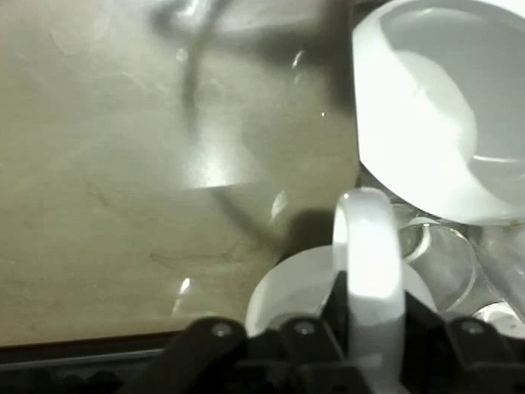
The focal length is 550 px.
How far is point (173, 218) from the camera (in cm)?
25.4
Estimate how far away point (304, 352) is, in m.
0.116
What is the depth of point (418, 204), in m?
0.391
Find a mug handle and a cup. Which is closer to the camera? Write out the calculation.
Mug handle: at (365, 227), depth: about 15.4 cm
Cup: at (485, 81), depth: about 31.6 cm
Comparison: 15.4 < 31.6
Answer: mug handle
